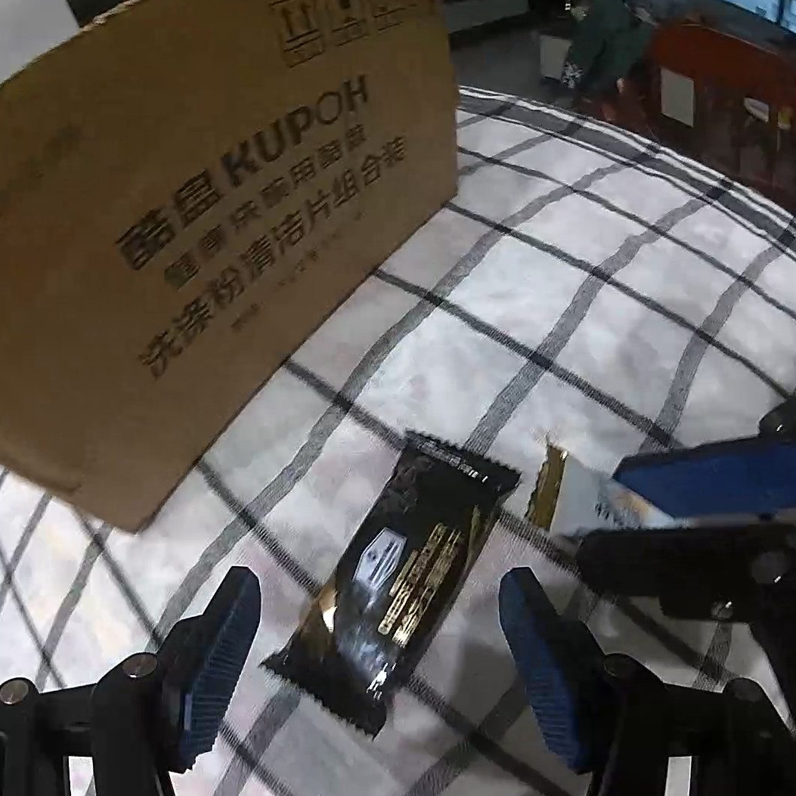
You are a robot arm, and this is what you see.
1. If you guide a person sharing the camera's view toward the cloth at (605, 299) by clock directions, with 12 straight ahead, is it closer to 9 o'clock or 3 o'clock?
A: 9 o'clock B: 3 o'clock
B
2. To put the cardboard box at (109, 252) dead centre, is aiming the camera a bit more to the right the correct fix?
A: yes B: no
B
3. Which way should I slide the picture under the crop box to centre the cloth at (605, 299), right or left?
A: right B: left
B
